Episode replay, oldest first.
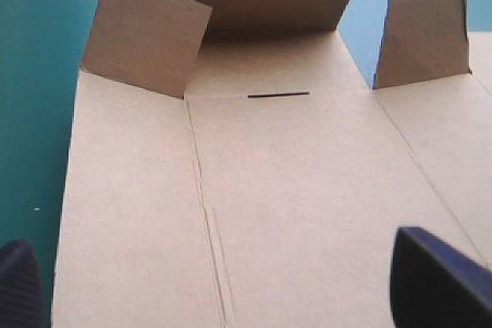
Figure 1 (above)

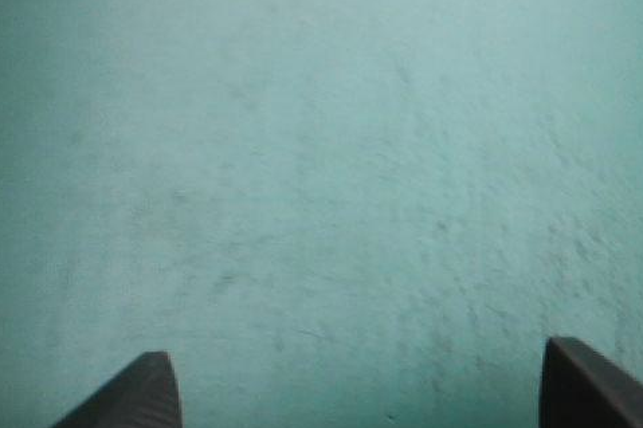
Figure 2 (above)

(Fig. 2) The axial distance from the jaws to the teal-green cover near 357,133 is 22.2 centimetres.
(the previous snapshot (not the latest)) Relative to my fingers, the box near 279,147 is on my right.
